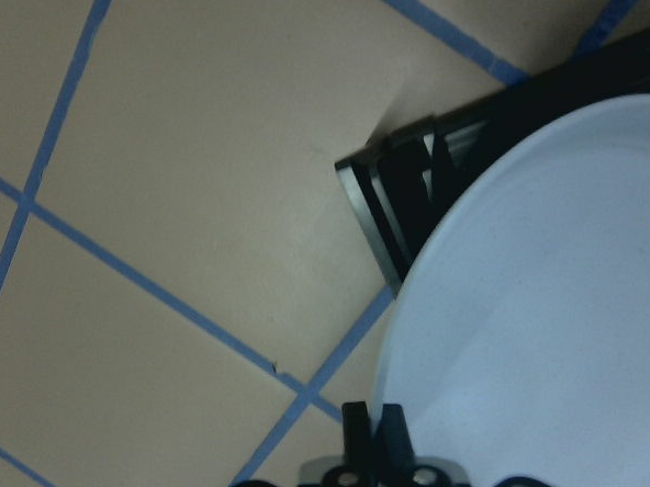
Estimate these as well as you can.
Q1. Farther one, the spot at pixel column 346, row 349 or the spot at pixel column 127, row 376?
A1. As for the spot at pixel column 346, row 349 and the spot at pixel column 127, row 376, the farther away is the spot at pixel column 127, row 376.

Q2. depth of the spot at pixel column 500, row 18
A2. Seen from the camera, the spot at pixel column 500, row 18 lies at a depth of 25.0 centimeters.

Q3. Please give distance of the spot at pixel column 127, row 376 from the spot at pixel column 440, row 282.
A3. distance from the spot at pixel column 127, row 376 to the spot at pixel column 440, row 282 is roughly 28.0 centimeters

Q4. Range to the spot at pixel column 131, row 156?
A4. Relative to the camera, the spot at pixel column 131, row 156 sits at a depth of 31.9 centimeters.

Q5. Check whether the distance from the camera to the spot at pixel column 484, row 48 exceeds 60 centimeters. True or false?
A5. false

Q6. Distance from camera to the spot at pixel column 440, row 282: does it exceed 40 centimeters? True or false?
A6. false

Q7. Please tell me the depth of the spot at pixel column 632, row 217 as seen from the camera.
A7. In this image, the depth of the spot at pixel column 632, row 217 is roughly 19.6 centimeters.

